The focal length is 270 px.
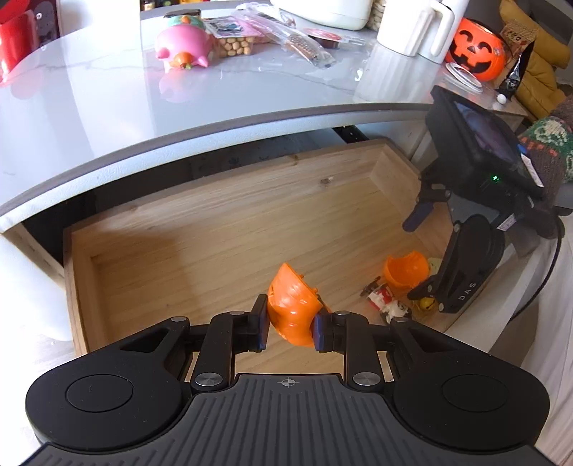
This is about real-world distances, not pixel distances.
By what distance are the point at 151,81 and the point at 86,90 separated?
0.206 feet

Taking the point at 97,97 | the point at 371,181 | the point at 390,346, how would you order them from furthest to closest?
the point at 371,181
the point at 97,97
the point at 390,346

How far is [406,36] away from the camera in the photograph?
0.955 ft

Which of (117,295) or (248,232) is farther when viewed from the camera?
(248,232)

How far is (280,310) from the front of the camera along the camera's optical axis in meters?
0.119

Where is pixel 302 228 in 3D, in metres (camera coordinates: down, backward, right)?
(-0.009, -0.297, 0.019)

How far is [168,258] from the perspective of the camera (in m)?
0.257

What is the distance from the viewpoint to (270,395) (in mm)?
55

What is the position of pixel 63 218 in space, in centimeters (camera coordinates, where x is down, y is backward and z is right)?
(-1.8, -19.1, -21.1)

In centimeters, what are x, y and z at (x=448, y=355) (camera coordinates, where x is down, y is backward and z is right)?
(3.5, -6.2, 4.8)

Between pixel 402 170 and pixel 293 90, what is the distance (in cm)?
20.2

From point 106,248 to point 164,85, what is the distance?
165 mm

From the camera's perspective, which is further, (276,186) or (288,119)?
(276,186)

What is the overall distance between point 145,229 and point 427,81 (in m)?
0.369

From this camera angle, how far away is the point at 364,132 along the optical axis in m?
0.348

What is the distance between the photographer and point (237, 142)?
0.512ft

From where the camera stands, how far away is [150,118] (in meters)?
0.133

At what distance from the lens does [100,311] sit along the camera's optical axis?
0.203m

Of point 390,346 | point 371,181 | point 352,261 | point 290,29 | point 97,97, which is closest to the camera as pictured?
point 390,346

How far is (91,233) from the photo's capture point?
20.1 centimetres

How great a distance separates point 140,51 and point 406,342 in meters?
0.321

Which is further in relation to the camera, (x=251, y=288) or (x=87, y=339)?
(x=251, y=288)

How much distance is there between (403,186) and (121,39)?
425 mm
